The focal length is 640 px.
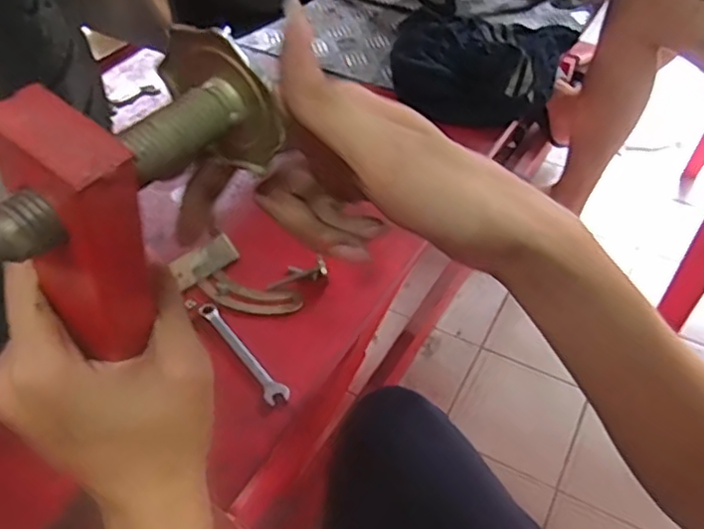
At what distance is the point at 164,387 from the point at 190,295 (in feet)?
1.352

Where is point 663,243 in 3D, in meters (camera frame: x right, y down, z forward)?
(0.696, -0.048, 1.419)

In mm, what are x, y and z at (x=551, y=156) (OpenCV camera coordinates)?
(476, -258, 1519)

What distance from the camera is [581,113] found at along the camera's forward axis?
1.200m

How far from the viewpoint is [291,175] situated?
10.71 inches

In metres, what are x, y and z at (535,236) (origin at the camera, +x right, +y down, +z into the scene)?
(0.069, -0.011, 0.240)

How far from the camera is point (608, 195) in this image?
1.735 meters

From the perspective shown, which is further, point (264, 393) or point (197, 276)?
point (197, 276)

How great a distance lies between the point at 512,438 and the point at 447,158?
89.7cm

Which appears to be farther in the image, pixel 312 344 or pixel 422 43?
pixel 422 43

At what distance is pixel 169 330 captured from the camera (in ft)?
0.791

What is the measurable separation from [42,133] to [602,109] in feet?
3.842

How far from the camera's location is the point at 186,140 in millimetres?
211

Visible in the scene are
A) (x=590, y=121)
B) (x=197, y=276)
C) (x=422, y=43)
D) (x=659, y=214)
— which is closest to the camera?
(x=197, y=276)

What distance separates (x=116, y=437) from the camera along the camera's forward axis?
23.9 centimetres

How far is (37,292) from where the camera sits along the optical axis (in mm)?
232

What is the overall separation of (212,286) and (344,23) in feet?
2.005

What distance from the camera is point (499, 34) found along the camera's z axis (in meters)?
0.910

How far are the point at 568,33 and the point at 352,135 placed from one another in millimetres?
868

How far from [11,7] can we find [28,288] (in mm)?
285

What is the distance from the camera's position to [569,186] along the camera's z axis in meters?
1.280

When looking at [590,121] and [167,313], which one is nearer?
[167,313]

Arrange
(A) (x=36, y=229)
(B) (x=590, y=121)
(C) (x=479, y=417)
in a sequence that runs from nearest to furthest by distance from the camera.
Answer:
1. (A) (x=36, y=229)
2. (C) (x=479, y=417)
3. (B) (x=590, y=121)
